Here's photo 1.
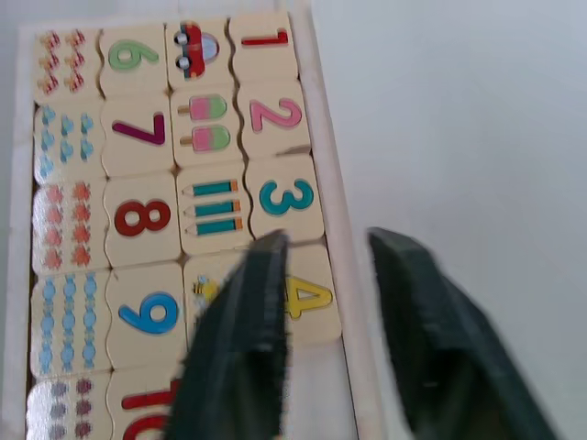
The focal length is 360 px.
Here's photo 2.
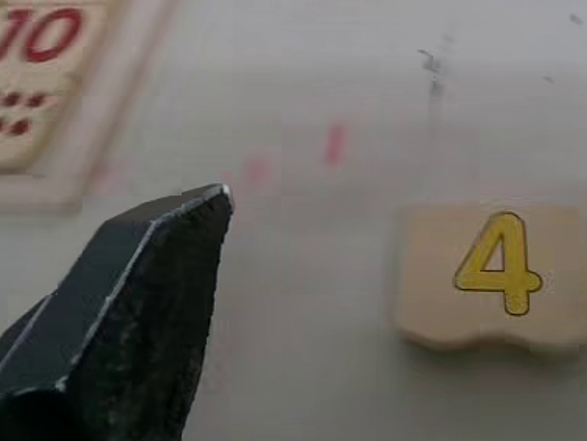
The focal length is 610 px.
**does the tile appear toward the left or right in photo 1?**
Left

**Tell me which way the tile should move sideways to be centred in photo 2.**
Left

